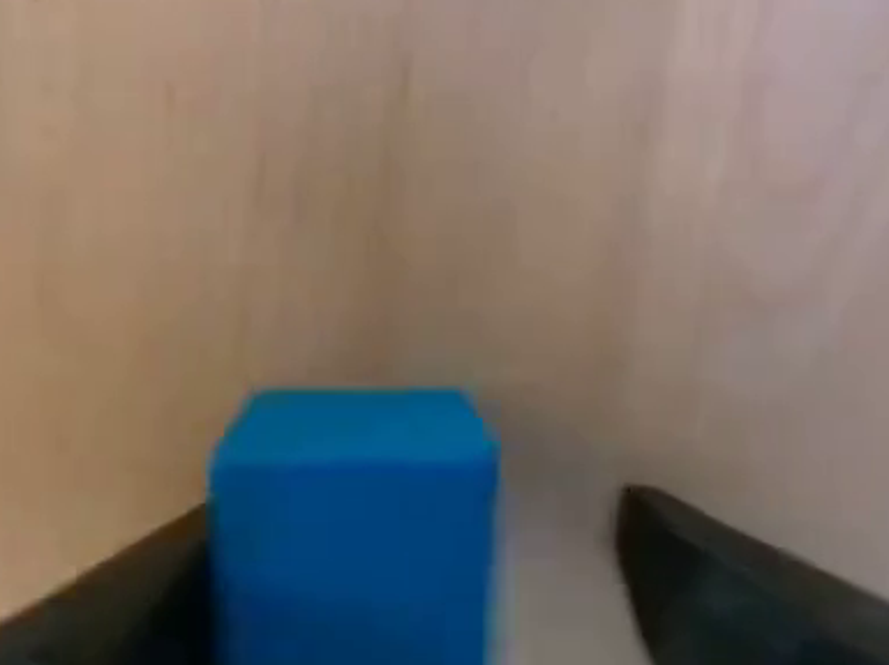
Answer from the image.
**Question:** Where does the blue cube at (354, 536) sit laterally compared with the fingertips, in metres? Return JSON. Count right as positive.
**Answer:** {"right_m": -0.012}

